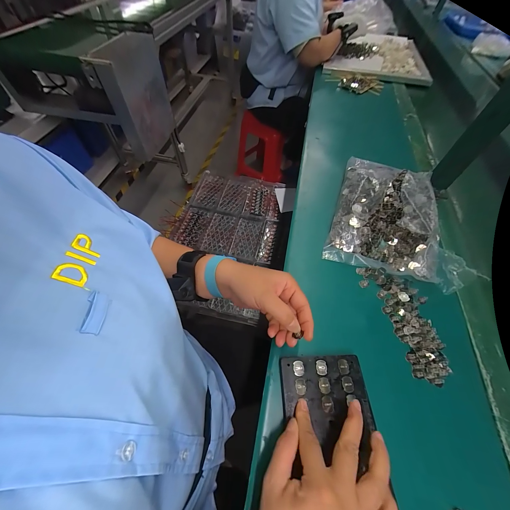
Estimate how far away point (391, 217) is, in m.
0.410
